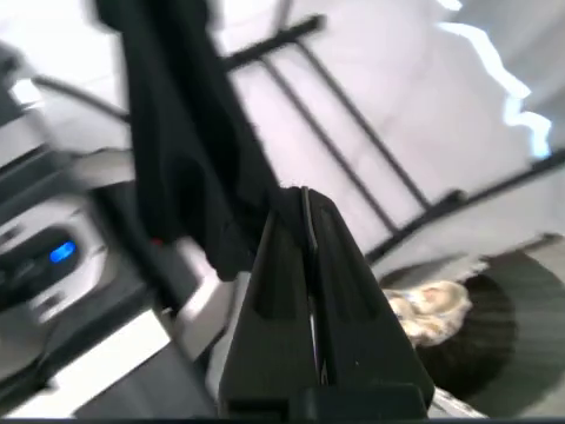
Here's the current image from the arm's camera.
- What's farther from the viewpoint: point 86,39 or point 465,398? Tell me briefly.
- Of the pair point 86,39 and point 465,398, the one farther out is point 86,39.
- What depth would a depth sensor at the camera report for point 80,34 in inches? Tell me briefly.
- Along the camera's viewing axis, point 80,34 is 42.0 in out.
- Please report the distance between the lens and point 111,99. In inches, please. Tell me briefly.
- The z-distance from the camera to point 111,99 is 40.9 in.
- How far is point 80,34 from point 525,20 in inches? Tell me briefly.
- distance from point 80,34 to point 525,20 is roughly 56.6 in
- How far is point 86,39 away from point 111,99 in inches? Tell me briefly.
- The real-world distance between point 86,39 and point 111,99 is approximately 8.1 in.
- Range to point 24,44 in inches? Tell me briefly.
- Along the camera's viewing axis, point 24,44 is 40.1 in out.
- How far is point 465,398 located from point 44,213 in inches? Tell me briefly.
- Point 465,398 and point 44,213 sit about 37.6 in from each other.
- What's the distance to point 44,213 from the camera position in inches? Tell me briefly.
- Point 44,213 is at a depth of 18.7 in.
